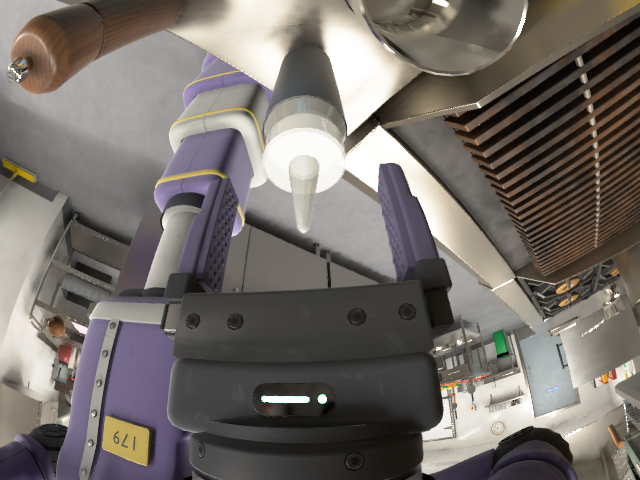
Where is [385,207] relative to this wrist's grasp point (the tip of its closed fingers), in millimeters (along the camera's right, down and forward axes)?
(35, 14, -13)

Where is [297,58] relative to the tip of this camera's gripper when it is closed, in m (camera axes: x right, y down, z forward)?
(-0.010, -0.115, 0.056)

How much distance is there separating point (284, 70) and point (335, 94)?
56mm

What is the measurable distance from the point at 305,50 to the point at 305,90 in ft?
0.332

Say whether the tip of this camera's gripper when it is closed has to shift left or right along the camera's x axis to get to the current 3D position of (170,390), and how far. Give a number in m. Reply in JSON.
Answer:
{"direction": "left", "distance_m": 0.031}

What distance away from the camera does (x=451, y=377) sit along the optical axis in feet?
10.249

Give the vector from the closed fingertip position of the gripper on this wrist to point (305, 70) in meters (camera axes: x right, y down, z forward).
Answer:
(-0.002, -0.086, 0.033)

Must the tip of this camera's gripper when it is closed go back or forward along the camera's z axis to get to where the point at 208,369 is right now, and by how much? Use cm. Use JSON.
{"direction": "back", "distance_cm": 6.8}

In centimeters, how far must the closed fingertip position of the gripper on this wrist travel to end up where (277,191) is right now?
148.1

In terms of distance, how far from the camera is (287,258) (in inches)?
64.71

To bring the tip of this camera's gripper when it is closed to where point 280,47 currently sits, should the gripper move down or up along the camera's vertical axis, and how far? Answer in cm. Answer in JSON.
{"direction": "up", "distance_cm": 15.6}

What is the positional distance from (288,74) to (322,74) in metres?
0.023

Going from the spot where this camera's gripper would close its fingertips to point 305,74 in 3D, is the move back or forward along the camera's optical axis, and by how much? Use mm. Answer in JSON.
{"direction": "forward", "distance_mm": 27}

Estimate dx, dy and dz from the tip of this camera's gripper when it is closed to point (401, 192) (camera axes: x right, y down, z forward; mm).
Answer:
(40, 8, -22)

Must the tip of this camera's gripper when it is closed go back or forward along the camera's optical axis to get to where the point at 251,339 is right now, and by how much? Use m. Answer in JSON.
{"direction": "back", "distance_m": 0.063}

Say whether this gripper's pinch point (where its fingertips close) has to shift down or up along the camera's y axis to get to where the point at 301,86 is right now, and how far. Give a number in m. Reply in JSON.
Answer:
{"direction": "up", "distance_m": 0.061}

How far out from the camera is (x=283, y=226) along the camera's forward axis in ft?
5.968

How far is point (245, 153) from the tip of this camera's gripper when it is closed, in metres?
0.460

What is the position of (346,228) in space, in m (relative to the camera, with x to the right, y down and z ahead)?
(0.180, -0.078, 1.857)

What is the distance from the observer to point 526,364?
418.1 centimetres
